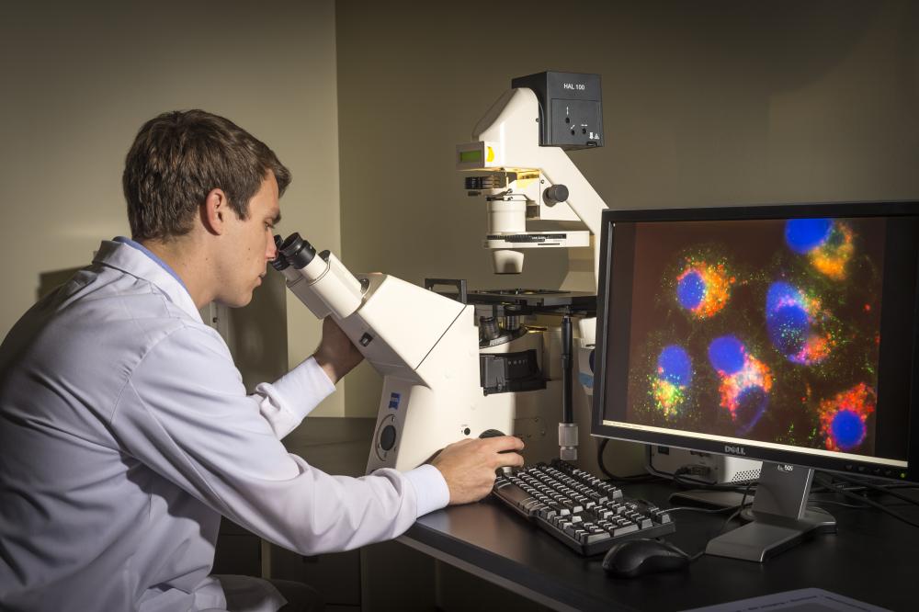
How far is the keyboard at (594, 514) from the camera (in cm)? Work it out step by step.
Edges: (493, 490), (674, 530)
Actual size ≈ 27.4 cm
Size in the image = √((674 − 493)² + (530 − 490)²) = 185 px
Focal length ≈ 900 px
Depth = focal length × actual size / size in the image = 900 × 27.4 / 185 = 133.3 cm
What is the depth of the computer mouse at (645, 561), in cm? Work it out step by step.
Edges: (602, 568), (688, 554)
Actual size ≈ 11.0 cm
Size in the image = √((688 − 602)² + (568 − 554)²) = 87 px
Depth = focal length × actual size / size in the image = 900 × 11.0 / 87 = 113.8 cm
